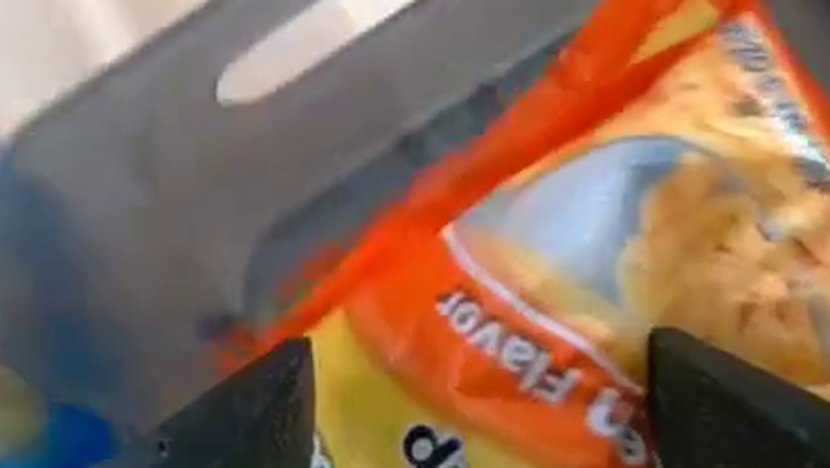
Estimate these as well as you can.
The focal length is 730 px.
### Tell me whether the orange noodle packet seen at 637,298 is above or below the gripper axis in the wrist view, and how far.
In end-effector coordinates, the vertical delta from the gripper's pointing axis to the orange noodle packet seen at 637,298 is 1.4 centimeters up.

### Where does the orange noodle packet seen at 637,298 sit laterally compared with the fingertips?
Measured left/right from the fingertips, the orange noodle packet seen at 637,298 sits 2.1 centimeters right.

